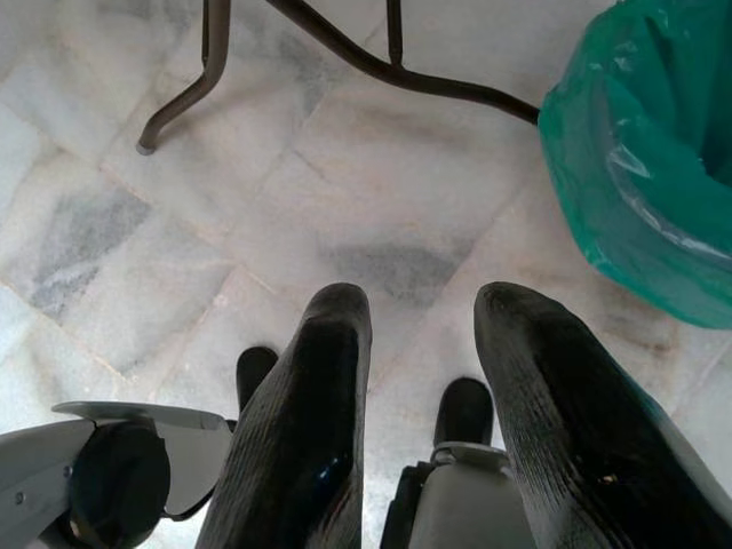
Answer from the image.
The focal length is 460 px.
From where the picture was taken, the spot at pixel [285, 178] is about 71 cm away.
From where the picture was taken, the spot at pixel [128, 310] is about 73 cm away.
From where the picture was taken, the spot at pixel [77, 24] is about 84 cm away.
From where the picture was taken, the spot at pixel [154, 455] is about 34 cm away.
